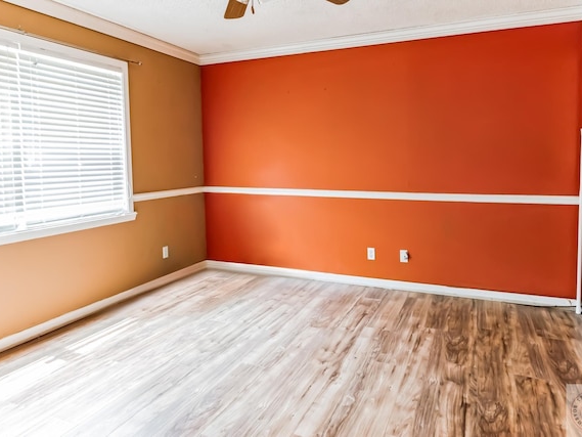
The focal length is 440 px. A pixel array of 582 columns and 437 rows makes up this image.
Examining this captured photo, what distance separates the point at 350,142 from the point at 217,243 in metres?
1.97

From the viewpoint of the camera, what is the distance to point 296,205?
4.69 meters

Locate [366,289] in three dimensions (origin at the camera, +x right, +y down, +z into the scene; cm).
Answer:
(74, 69, 430)

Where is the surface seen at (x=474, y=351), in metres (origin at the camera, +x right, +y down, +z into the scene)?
(1.20, 0.87, 2.87)

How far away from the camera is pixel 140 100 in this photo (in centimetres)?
417

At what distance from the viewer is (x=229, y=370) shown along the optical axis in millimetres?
2688

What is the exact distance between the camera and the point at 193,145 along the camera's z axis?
495 centimetres

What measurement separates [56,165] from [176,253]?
5.44ft

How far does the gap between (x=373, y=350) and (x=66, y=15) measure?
10.9 ft

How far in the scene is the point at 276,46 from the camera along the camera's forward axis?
4511mm

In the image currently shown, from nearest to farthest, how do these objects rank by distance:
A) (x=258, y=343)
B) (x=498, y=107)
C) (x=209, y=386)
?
(x=209, y=386), (x=258, y=343), (x=498, y=107)

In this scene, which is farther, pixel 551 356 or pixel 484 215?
pixel 484 215

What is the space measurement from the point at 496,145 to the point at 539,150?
1.08 feet

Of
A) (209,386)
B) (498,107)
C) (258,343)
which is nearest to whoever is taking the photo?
(209,386)

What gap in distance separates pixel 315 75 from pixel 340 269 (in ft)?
6.50

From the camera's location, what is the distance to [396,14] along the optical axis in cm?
354

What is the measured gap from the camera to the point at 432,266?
13.5 feet

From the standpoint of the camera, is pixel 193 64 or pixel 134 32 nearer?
pixel 134 32

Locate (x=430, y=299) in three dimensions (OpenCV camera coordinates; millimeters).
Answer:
(1248, 725, 3948)

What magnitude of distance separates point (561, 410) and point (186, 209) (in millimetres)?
3837

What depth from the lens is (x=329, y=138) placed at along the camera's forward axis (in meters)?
4.44

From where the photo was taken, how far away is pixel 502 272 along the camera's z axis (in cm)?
384

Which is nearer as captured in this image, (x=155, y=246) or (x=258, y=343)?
(x=258, y=343)
